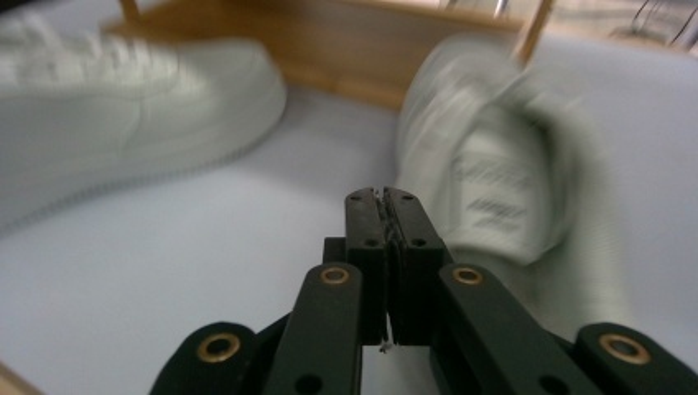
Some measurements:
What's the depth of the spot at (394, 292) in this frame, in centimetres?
approximately 8.0 centimetres
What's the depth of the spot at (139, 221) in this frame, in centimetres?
approximately 23.9 centimetres
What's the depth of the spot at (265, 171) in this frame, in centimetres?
approximately 26.7 centimetres
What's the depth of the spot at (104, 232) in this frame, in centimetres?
approximately 23.3 centimetres
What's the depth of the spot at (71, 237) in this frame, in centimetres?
approximately 23.0 centimetres
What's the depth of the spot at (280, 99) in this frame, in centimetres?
approximately 28.9 centimetres
